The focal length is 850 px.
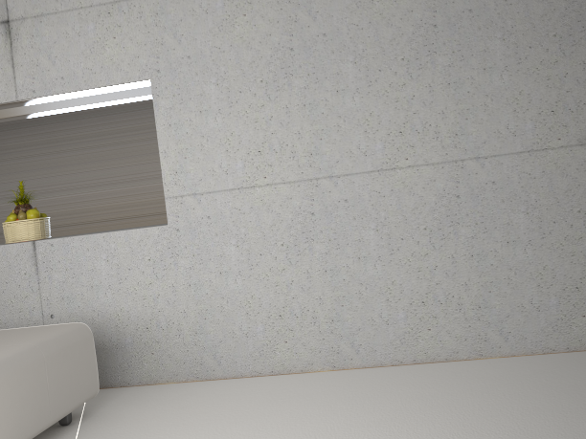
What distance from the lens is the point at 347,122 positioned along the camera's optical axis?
17.2ft

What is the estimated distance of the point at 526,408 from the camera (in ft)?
13.2

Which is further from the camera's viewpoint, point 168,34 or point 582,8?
point 168,34

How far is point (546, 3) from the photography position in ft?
16.6

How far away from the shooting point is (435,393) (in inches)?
176

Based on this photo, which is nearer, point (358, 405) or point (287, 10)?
point (358, 405)

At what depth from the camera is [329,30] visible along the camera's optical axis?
17.2 feet

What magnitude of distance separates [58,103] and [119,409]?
2280mm

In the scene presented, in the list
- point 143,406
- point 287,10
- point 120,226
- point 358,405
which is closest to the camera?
point 358,405

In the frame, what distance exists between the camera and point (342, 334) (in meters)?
5.30

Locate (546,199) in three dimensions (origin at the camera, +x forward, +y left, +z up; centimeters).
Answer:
(511, -147, 12)

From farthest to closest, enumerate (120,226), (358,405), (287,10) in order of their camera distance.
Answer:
(120,226)
(287,10)
(358,405)

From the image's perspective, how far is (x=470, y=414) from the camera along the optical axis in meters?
4.01

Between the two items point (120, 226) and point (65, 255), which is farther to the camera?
point (120, 226)

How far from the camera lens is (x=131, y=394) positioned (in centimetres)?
523

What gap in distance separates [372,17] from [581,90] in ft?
4.21

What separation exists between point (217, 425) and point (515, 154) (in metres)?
2.36

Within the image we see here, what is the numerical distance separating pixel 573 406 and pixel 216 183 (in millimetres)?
2461

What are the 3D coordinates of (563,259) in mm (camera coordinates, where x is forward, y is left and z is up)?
(5109, -1566, -229)

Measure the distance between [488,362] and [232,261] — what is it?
5.38 ft

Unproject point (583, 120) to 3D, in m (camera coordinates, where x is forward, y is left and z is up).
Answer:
(5.06, -1.68, 0.58)

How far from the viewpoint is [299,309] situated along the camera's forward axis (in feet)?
17.5

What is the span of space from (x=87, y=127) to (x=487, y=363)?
615 cm
